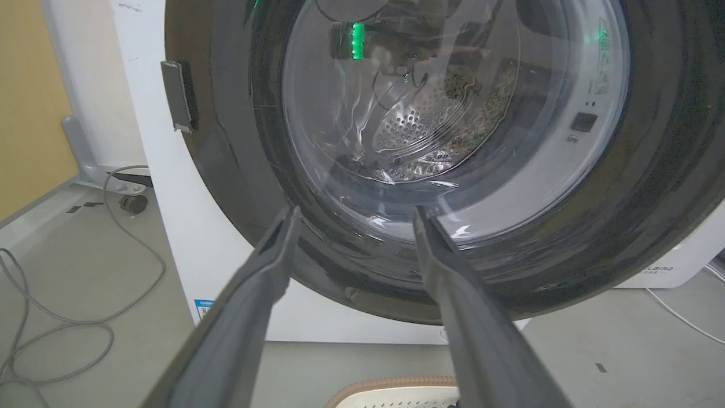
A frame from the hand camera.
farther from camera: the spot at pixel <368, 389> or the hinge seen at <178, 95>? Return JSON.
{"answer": "spot at pixel <368, 389>"}
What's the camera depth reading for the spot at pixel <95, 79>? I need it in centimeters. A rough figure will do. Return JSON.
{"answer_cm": 74}
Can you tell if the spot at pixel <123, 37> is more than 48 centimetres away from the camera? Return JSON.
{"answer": false}
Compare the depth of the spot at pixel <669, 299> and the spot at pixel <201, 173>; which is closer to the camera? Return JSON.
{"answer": "spot at pixel <201, 173>"}
